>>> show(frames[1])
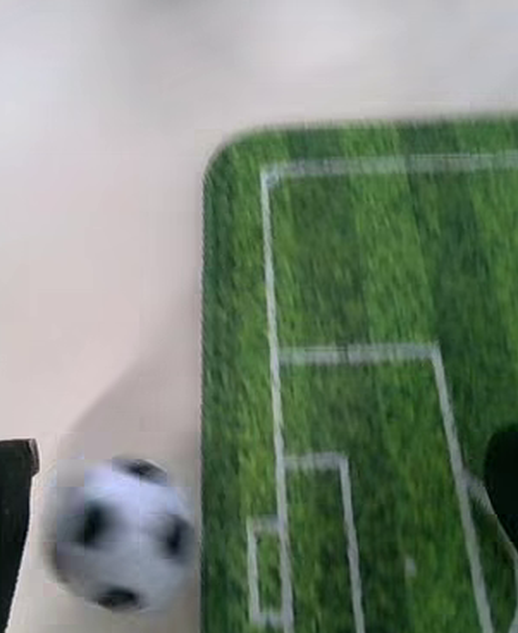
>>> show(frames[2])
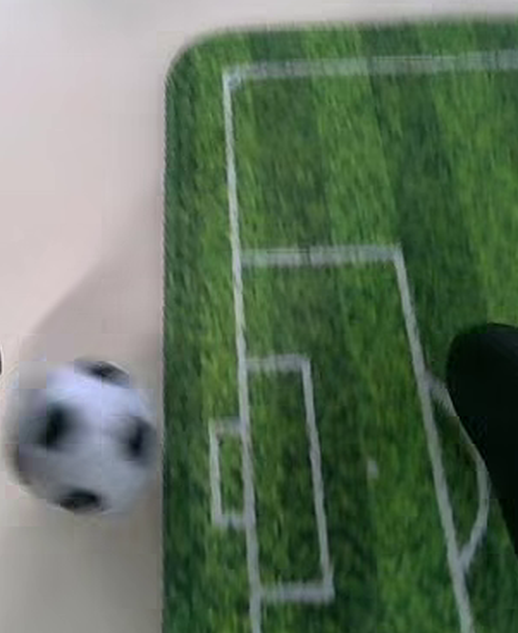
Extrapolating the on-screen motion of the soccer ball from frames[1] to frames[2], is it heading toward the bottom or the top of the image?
the top

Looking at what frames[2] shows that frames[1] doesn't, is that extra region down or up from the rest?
down

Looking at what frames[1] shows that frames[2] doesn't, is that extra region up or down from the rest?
up

